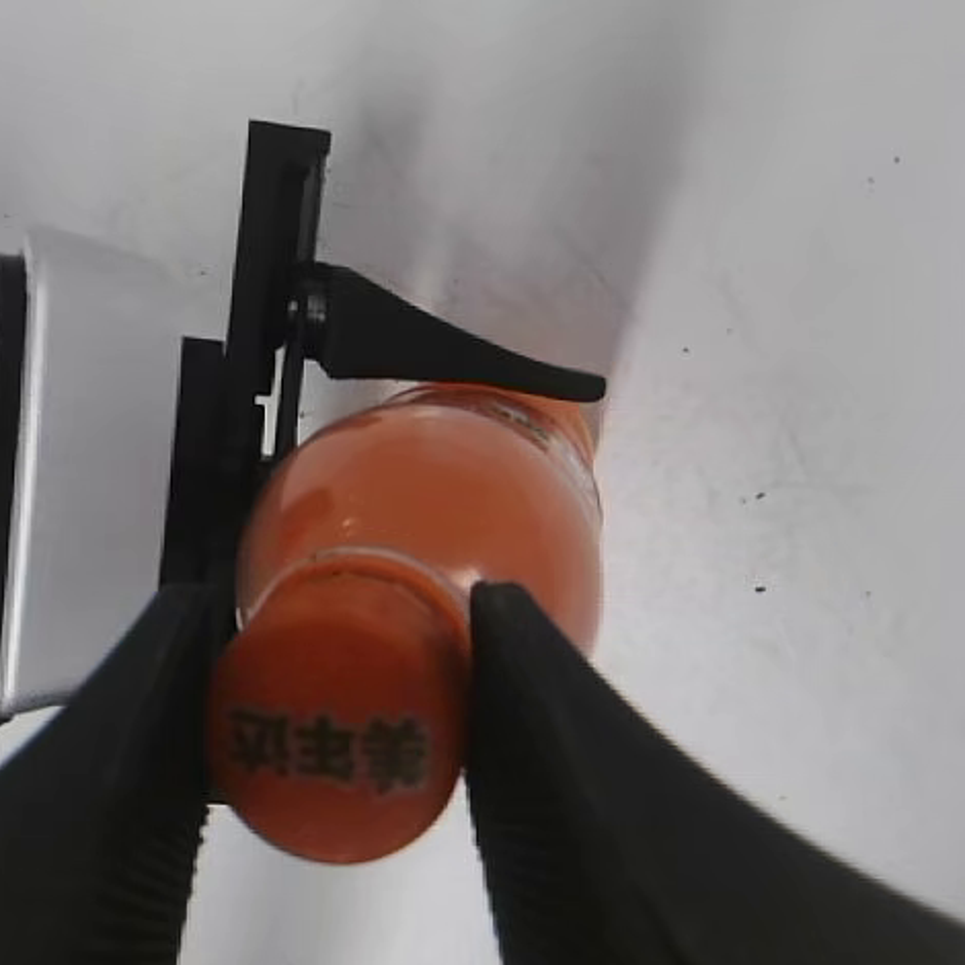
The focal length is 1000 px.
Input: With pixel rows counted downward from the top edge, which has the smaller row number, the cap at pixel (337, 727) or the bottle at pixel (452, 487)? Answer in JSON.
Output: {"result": "the bottle"}
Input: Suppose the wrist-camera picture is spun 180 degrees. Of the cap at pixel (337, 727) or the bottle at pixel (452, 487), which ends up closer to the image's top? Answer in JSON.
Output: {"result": "the cap"}
